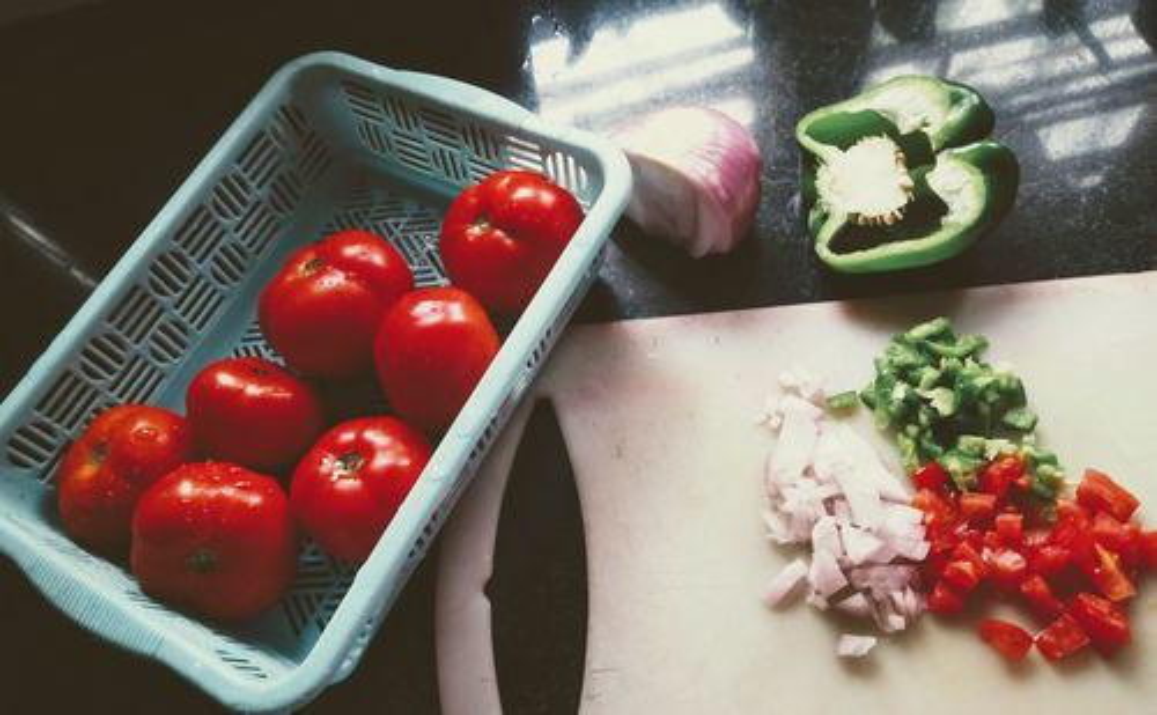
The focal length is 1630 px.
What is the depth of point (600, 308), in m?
0.700
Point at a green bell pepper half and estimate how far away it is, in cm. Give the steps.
Position in the image: (903, 174)
Opposite edges: (808, 209), (998, 142)
Size in the image = √((998 - 808)² + (209 - 142)²) = 201 px
Real size ≈ 8.3 cm
Distance = focal length × real size / size in the image = 1630 × 8.3 / 201 = 67.3 cm
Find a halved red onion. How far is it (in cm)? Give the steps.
Position in the image: (693, 177)
Opposite edges: (656, 114), (734, 246)
Size in the image = √((734 - 656)² + (246 - 114)²) = 153 px
Real size ≈ 6.4 cm
Distance = focal length × real size / size in the image = 1630 × 6.4 / 153 = 68.2 cm
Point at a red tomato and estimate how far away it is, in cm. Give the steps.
Position in the image: (214, 540)
Opposite edges: (133, 521), (295, 561)
Size in the image = √((295 - 133)² + (561 - 521)²) = 167 px
Real size ≈ 6.2 cm
Distance = focal length × real size / size in the image = 1630 × 6.2 / 167 = 60.5 cm
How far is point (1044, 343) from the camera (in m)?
0.661
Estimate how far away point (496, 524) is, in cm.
65.6
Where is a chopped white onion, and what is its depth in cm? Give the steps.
Position in the image: (841, 517)
Opposite edges: (780, 376), (889, 632)
Size in the image = √((889 - 780)² + (632 - 376)²) = 278 px
Real size ≈ 10.9 cm
Distance = focal length × real size / size in the image = 1630 × 10.9 / 278 = 63.9 cm
